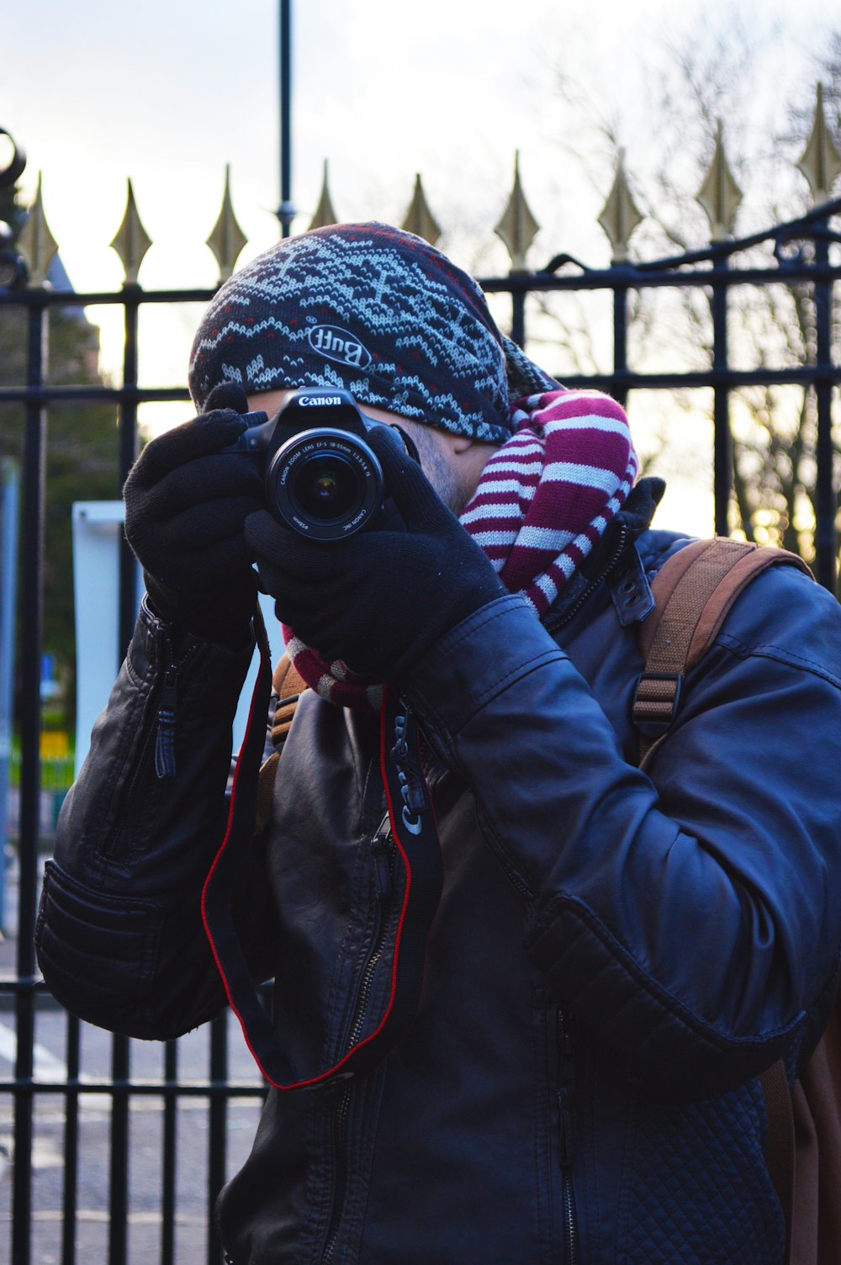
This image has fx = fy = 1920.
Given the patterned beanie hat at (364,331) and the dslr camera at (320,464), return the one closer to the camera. The dslr camera.
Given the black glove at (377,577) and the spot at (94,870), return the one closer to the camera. The black glove at (377,577).
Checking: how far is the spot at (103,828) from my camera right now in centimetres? Roughly 139 centimeters.
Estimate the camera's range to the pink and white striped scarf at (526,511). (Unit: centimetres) Roughly 135 centimeters.
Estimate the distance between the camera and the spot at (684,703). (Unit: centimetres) Roughly 125 centimeters.
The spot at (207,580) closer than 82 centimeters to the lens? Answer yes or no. No.
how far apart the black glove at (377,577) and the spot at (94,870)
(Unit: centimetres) Roughly 36 centimeters.
